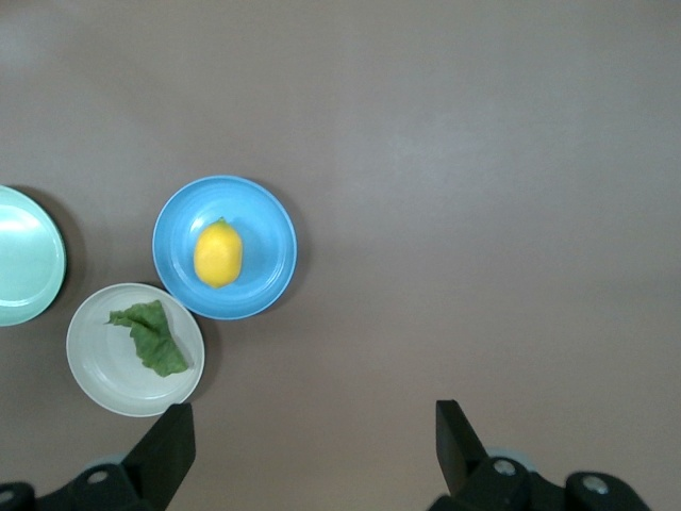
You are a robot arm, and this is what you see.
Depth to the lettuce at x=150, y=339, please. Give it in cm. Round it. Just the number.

58

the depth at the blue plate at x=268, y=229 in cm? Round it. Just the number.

57

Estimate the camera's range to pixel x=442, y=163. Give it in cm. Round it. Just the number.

56

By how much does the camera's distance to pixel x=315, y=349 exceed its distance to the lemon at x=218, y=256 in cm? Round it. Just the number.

8

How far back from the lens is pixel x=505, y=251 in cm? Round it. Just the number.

58

